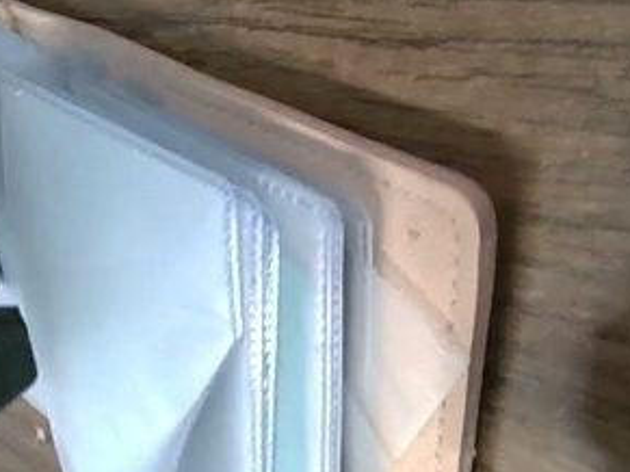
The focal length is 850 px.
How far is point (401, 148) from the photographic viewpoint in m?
0.103

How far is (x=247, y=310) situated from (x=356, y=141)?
0.088 ft

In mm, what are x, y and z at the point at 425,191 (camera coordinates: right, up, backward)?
(13, 5, -95)

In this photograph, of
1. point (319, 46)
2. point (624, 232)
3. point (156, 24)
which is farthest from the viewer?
point (156, 24)

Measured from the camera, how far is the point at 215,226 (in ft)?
0.358

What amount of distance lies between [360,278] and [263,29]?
36mm

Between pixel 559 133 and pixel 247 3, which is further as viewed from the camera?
pixel 247 3

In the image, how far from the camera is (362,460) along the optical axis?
11.5 cm

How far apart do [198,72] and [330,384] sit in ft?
0.165

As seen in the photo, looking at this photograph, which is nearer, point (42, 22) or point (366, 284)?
point (366, 284)

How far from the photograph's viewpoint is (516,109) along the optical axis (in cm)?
8.9

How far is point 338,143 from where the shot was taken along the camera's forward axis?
0.102m

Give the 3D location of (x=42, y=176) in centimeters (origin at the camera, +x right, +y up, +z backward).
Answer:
(-4.2, 0.9, -14.0)

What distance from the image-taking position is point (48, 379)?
16.6 cm

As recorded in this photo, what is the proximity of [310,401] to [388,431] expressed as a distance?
11 millimetres

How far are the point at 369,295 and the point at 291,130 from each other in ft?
0.075

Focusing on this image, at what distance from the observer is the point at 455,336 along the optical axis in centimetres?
9.8

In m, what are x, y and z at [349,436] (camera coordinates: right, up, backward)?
(0.005, -0.027, -0.115)

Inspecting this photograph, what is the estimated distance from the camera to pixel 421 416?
0.105 metres

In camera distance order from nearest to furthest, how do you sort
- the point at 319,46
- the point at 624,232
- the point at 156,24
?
the point at 624,232
the point at 319,46
the point at 156,24

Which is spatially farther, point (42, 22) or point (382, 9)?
point (42, 22)

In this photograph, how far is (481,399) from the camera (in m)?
0.107

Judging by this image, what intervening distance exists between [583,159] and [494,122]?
0.011 m
